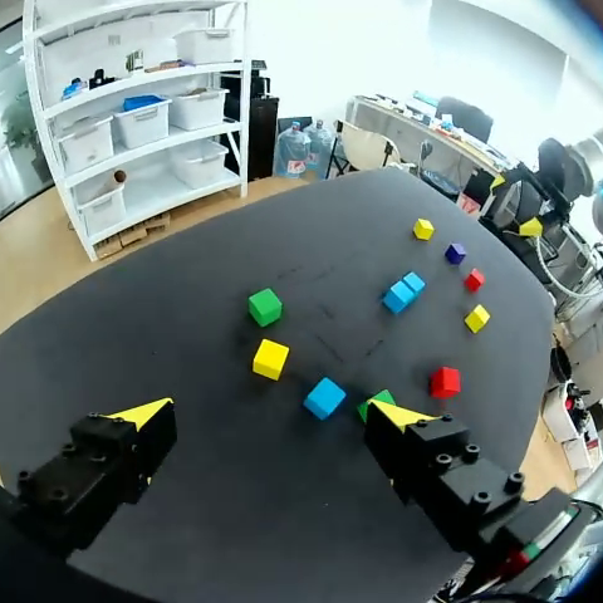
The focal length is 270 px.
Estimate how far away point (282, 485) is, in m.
0.22
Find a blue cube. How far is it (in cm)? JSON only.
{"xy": [325, 396], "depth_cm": 25.4}
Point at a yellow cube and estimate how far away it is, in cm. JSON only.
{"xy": [270, 358], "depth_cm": 27.5}
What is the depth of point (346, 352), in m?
0.32
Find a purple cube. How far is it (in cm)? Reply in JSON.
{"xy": [454, 254], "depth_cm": 43.1}
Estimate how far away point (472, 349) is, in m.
0.33
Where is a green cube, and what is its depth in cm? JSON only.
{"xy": [264, 304], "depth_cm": 31.6}
